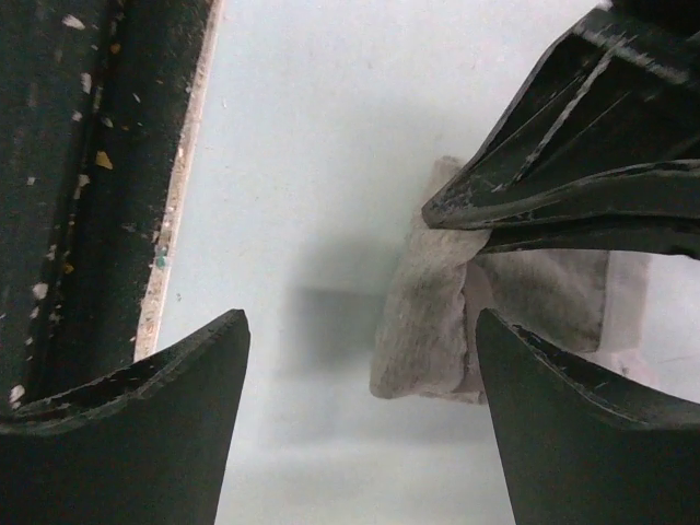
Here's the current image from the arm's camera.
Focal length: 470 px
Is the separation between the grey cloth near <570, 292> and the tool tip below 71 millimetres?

no

